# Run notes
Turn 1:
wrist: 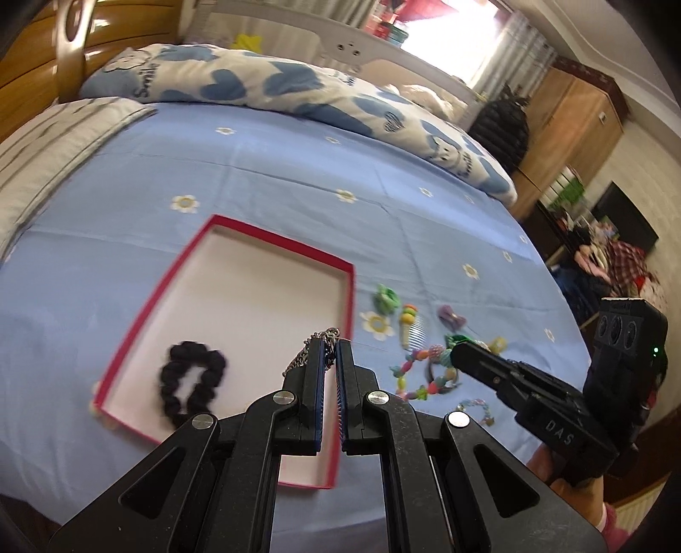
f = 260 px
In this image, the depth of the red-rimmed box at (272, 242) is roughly 358 mm.
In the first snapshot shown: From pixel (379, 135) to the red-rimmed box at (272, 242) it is 704 mm.
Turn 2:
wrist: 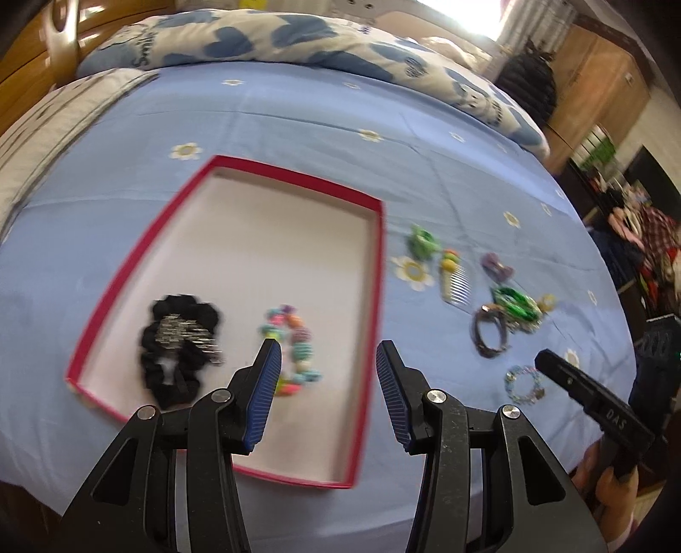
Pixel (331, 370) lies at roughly 198 mm from the camera.
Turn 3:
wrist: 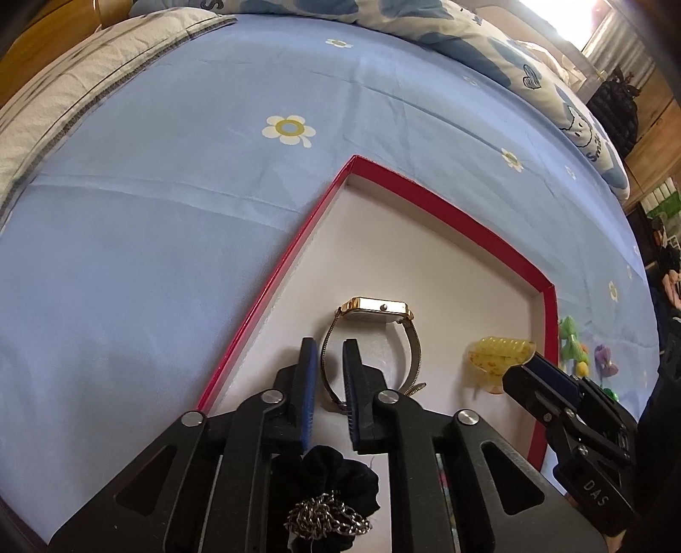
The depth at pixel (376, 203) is 187 mm.
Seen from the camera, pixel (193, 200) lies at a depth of 155 mm.
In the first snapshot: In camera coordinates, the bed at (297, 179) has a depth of 508 mm.
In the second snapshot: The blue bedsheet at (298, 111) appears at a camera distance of 422 mm.
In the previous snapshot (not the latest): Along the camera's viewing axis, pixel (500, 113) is 731 mm out.
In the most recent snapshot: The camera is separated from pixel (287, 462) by 97 mm.
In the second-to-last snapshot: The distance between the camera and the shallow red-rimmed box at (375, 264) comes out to 254 mm.
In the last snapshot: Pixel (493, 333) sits 166 mm from the camera.
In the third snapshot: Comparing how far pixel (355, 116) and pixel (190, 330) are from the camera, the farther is pixel (355, 116).
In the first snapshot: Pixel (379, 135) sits 820 mm from the camera.
